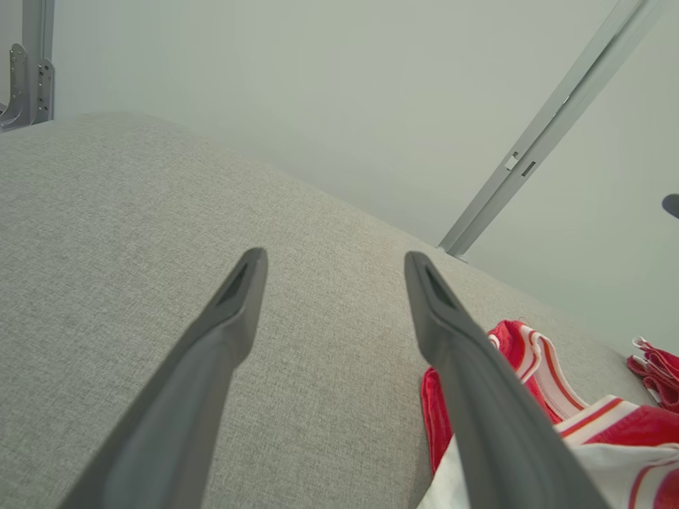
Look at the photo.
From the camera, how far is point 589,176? Close to 66.7 centimeters.
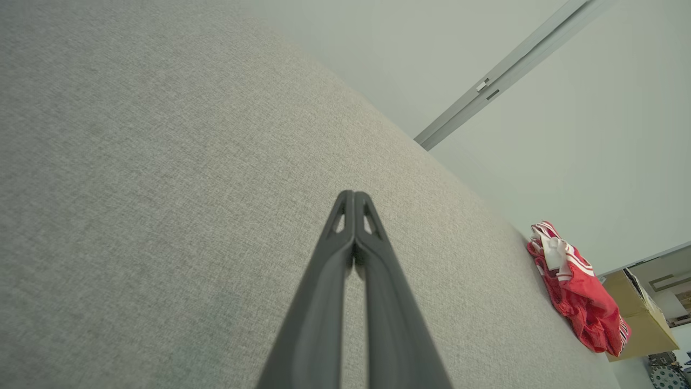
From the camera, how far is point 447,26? Close to 56.9 centimeters.
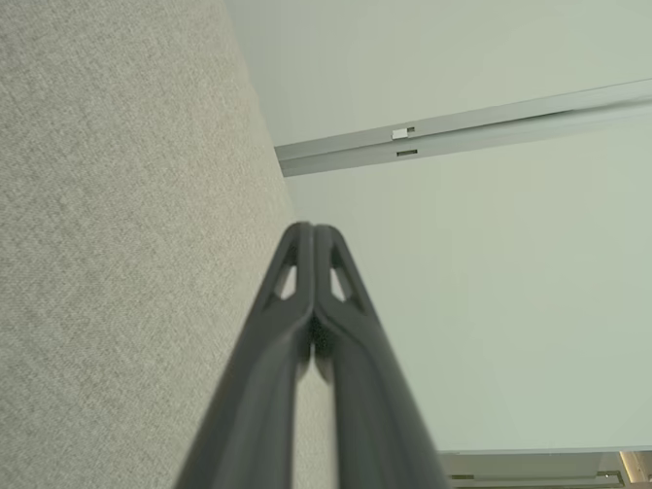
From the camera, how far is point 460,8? Close to 61.3 centimeters.
